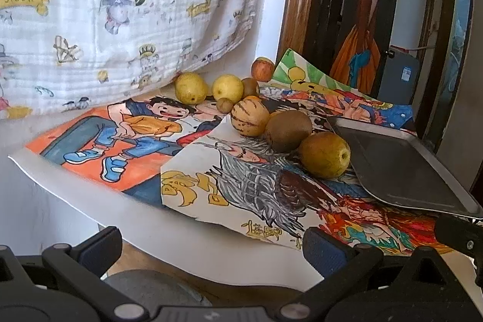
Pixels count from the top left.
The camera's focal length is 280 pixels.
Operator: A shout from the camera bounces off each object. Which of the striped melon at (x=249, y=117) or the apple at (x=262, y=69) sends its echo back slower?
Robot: the apple
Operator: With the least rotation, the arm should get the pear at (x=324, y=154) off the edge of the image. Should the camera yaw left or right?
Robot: left
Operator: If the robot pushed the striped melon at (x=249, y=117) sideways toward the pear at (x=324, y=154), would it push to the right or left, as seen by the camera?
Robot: right
